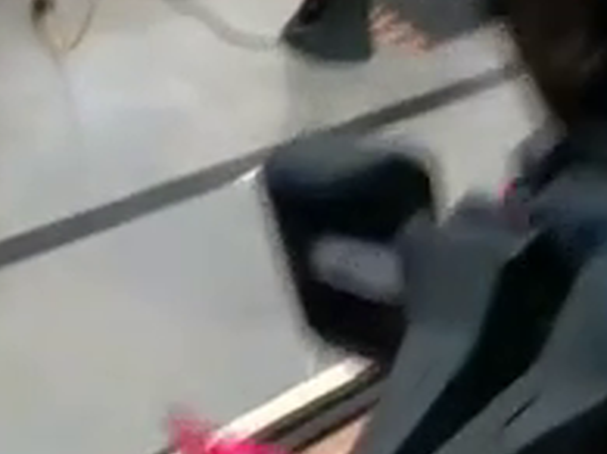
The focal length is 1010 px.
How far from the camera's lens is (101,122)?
8.158ft

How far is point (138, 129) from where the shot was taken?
2.496 meters

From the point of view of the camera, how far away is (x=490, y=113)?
2922 millimetres

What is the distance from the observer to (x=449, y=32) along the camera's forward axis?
329.3 centimetres

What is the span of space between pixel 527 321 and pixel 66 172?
2159 millimetres

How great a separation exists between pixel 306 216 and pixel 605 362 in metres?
0.104

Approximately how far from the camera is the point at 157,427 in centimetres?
171.3

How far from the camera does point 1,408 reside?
5.462 ft

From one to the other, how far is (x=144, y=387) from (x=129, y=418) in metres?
0.084

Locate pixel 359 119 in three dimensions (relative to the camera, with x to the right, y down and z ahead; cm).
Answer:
(12.8, -27.2, 275.8)

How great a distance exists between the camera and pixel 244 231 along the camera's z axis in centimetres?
224.0

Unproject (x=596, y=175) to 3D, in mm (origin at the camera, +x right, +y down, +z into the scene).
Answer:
(58, -10, 227)

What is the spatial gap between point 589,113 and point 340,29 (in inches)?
111.05

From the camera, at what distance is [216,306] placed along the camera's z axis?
2.017 meters

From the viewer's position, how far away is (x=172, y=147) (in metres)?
2.462

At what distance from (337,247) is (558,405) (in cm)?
10.0

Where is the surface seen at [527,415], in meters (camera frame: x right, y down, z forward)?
(0.038, 0.033, 0.184)
